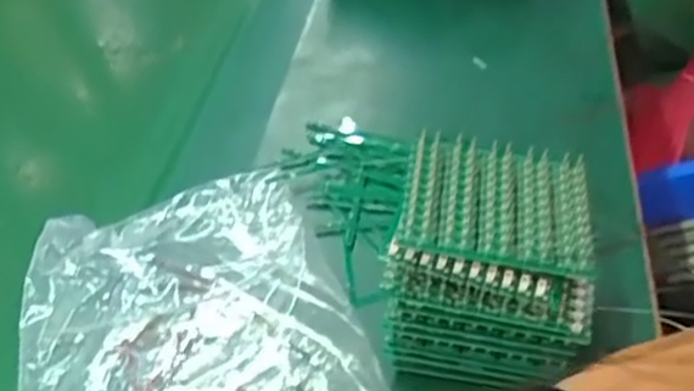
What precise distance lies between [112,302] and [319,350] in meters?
0.117

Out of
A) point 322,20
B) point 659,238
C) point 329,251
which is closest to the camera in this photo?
point 329,251

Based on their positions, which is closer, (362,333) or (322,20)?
(362,333)

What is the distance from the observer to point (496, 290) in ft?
1.169

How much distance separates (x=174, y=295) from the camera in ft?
1.451

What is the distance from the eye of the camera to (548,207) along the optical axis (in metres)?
0.380

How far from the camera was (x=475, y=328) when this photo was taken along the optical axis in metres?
0.369

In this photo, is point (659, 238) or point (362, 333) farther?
point (659, 238)

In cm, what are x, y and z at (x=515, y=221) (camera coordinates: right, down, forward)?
(7.8, 1.2, 37.2)

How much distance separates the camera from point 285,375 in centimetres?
40.0

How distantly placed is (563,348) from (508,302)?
0.114ft

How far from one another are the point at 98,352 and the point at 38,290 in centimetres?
5.6

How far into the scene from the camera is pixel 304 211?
49.7cm

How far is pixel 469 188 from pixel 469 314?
6.2cm

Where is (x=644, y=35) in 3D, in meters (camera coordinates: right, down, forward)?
(0.451, -0.238, 1.238)

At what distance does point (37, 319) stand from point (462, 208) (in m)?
0.231

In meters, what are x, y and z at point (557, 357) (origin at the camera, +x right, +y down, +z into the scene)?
(0.097, 0.075, 0.368)

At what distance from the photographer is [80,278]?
450 millimetres

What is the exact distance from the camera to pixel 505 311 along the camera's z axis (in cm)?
35.9

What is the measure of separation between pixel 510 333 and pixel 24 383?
0.231 meters

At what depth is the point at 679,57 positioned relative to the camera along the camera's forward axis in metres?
1.295

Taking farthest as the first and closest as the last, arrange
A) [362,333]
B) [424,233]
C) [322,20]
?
1. [322,20]
2. [362,333]
3. [424,233]
